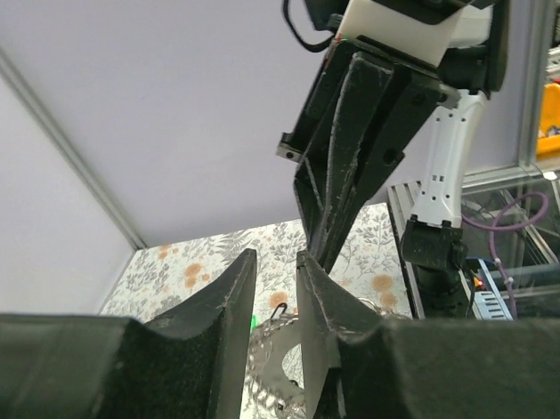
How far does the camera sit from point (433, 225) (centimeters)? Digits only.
49.8
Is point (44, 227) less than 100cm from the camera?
Yes
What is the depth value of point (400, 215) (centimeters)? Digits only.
75.7
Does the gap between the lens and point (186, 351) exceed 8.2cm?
No
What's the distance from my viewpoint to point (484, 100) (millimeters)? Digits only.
480
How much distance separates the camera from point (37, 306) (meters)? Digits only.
0.712
